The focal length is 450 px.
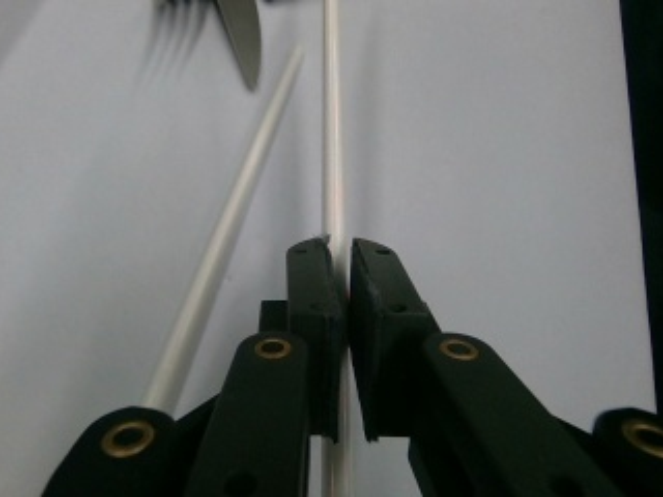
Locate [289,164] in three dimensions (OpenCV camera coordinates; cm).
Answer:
(-1.5, -2.9, 15.5)

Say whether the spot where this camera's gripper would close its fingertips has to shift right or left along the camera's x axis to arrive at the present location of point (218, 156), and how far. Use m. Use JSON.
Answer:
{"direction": "left", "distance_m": 0.041}

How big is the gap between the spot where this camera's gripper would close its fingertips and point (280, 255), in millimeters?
34

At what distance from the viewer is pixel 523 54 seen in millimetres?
185

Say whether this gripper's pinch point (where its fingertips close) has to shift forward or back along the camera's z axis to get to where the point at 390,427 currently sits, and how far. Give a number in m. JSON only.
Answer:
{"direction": "back", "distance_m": 0.032}

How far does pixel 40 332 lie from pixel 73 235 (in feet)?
0.10

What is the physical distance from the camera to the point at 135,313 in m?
0.13

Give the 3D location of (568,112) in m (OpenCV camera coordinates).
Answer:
(0.089, -0.051, 0.175)

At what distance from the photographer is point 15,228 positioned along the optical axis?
136mm

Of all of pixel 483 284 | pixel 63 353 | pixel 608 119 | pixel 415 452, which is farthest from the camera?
pixel 608 119

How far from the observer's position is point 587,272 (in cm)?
14.9

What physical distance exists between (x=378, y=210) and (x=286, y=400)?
0.324ft

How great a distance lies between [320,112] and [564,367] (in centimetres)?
11.5

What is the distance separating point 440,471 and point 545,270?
9.8 cm

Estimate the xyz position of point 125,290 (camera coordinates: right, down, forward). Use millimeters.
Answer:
(-63, 13, 132)

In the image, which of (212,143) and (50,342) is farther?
(212,143)

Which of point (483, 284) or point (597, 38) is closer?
point (483, 284)

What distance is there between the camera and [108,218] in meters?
0.14

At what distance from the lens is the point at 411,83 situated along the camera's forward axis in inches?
6.86

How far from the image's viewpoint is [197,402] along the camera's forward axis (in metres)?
0.12

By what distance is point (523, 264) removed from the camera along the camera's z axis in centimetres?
14.7

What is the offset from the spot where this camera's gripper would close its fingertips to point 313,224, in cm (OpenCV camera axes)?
(-0.8, -1.4, 3.2)

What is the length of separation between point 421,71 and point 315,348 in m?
0.14

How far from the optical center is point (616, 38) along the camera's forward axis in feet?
0.63

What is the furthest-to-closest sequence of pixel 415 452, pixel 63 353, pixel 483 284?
pixel 483 284
pixel 63 353
pixel 415 452

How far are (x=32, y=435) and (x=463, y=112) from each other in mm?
173

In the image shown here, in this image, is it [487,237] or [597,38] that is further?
[597,38]
